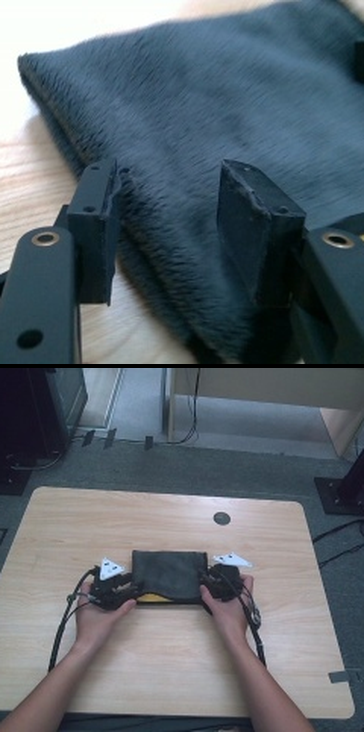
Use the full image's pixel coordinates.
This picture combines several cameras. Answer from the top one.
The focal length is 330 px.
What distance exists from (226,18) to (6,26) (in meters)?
0.126

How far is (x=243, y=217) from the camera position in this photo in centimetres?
8.8

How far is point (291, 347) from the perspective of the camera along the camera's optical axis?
9.1 centimetres

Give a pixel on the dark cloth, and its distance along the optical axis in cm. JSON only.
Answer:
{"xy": [238, 114], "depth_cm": 14.5}

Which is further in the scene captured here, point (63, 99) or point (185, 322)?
point (63, 99)

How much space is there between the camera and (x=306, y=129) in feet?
0.511

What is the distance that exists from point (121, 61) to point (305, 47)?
0.362 feet

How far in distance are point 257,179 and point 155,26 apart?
101mm

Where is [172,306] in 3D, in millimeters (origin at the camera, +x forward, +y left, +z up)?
(101, 3, -38)

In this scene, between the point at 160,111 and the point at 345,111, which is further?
the point at 345,111

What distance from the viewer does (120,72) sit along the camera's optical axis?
0.437 ft

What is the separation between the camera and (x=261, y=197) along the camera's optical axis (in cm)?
8.3

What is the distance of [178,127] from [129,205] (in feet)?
0.145

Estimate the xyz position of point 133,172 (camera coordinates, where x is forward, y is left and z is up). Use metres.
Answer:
(0.103, 0.015, 0.003)

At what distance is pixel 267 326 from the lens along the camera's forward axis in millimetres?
91

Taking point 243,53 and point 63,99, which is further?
point 243,53

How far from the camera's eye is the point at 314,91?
6.90 inches

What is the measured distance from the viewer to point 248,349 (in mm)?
88
